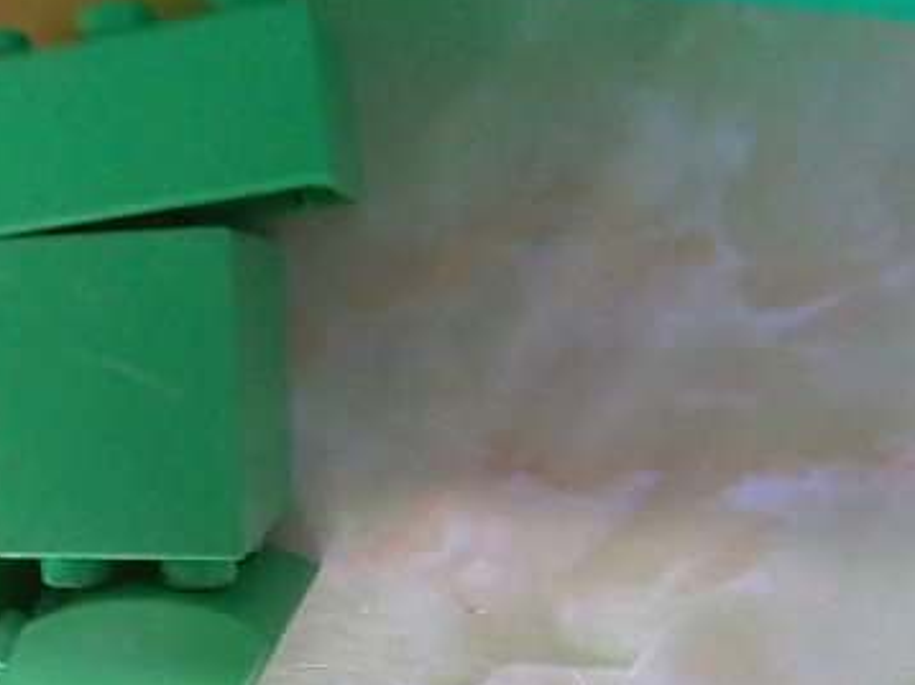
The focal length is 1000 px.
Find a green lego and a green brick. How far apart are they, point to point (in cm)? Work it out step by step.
Green lego: at (213, 113), depth ≈ 10.9 cm
Green brick: at (134, 374), depth ≈ 11.6 cm
Difference in the image plane ≈ 3.0 cm
Depth difference = 11.6 − 10.9 = 0.7 cm
Straight-line distance = √(difference in the image plane² + depth difference²) = √(3.0² + 0.7²) = 3.1 cm
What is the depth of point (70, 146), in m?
0.11
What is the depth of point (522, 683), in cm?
14.7
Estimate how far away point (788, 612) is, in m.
0.14
